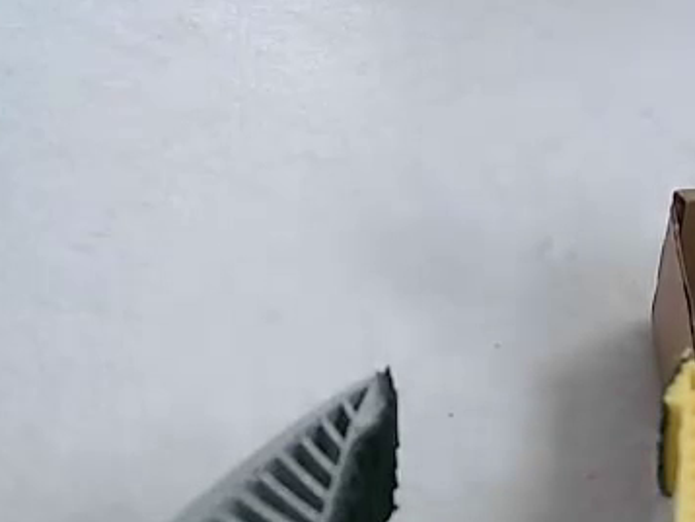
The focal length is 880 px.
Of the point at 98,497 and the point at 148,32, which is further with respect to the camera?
the point at 148,32

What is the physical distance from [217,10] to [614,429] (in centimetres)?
24.9

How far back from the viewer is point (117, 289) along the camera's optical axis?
0.288 m

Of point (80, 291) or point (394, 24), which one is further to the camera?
point (394, 24)

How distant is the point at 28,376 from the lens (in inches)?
10.62

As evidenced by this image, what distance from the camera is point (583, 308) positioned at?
26.1cm

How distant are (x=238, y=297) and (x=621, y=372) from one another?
11.9 centimetres

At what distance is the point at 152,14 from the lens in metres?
0.387

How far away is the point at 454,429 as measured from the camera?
24.0cm

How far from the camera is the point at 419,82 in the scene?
13.34 inches

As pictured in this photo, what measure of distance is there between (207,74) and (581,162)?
0.152 m

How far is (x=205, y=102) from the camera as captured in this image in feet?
1.129

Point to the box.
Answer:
(682,261)

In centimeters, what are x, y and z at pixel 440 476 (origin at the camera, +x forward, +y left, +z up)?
(23.2, -2.5, -5.7)

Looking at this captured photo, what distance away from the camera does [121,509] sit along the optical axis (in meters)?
0.238

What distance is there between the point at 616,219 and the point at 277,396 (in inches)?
4.86

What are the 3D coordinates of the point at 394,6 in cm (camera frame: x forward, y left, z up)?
(37.3, -2.0, 10.9)

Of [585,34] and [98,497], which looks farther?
[585,34]
